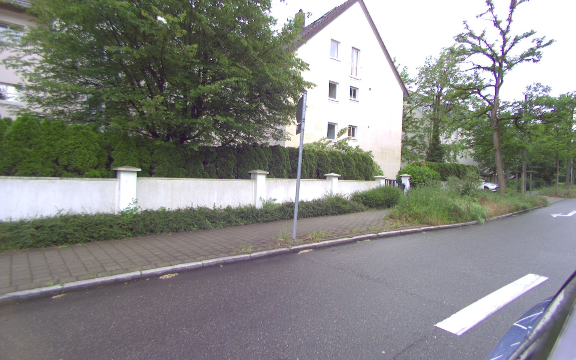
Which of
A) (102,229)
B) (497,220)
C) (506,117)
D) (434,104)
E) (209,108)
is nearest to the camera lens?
(102,229)

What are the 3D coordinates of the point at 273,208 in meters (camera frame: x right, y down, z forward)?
(-0.33, 0.95, 9.32)

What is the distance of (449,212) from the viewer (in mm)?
9898

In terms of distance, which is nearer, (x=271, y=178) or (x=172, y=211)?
(x=172, y=211)

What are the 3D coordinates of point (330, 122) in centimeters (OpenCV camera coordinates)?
(311, -348, 1993)

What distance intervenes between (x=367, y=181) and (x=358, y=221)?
18.0 ft

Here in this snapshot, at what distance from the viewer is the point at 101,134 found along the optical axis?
7376mm

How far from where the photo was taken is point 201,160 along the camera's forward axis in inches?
346

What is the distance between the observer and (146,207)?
744cm

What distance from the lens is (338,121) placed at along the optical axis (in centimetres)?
2014

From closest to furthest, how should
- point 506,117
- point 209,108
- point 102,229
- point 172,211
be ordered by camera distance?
1. point 102,229
2. point 172,211
3. point 209,108
4. point 506,117

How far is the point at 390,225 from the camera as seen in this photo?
8.20 m

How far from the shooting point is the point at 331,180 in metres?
12.3

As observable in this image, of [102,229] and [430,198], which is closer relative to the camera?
[102,229]

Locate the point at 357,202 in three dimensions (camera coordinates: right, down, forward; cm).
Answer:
(312, 105, 1260)

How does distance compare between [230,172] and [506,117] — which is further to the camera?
[506,117]

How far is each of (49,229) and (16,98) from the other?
19.1 ft

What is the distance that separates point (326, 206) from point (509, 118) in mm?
14786

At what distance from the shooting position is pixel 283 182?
34.4 feet

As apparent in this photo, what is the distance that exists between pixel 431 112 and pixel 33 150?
3405 centimetres

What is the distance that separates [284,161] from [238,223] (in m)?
3.62

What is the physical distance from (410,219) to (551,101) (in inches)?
484

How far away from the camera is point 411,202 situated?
9.90 meters
